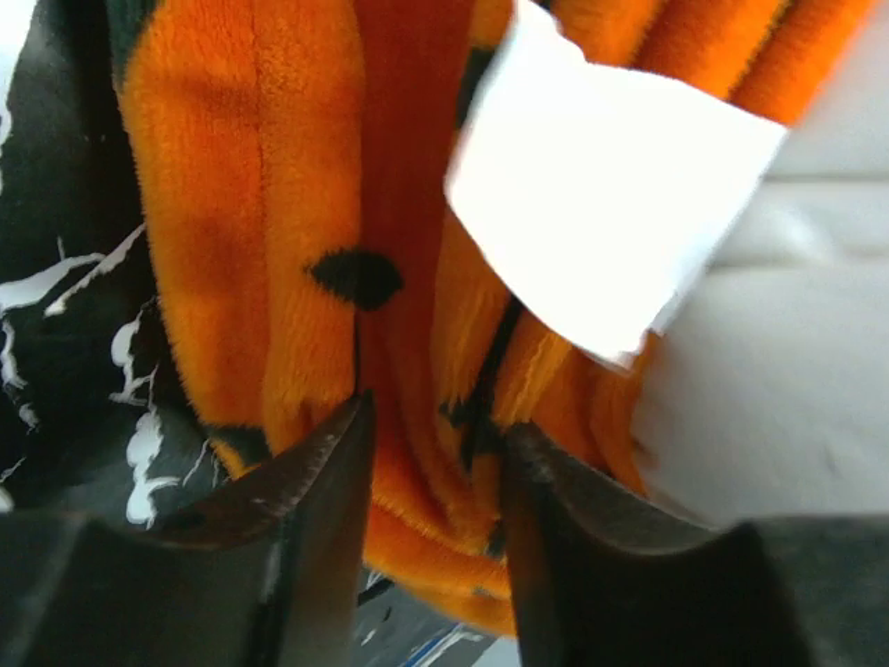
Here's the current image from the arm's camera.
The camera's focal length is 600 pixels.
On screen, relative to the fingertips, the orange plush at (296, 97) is higher.
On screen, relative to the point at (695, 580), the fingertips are higher.
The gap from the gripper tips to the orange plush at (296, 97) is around 7.8 cm.
